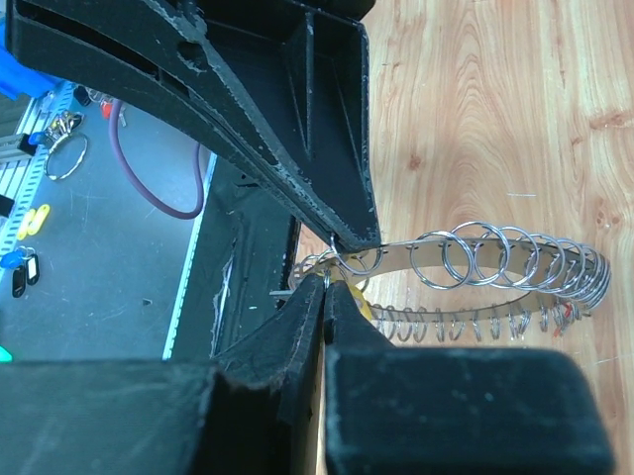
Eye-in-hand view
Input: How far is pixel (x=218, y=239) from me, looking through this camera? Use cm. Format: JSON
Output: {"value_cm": 47.9}
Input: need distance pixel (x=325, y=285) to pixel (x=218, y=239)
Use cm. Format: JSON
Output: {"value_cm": 35.8}
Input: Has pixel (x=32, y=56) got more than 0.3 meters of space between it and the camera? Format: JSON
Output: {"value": false}
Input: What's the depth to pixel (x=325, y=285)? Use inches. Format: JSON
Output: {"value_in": 5.5}
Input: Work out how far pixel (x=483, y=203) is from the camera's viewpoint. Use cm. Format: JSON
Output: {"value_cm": 36.6}
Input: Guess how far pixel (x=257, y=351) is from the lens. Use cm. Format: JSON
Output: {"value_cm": 8.4}
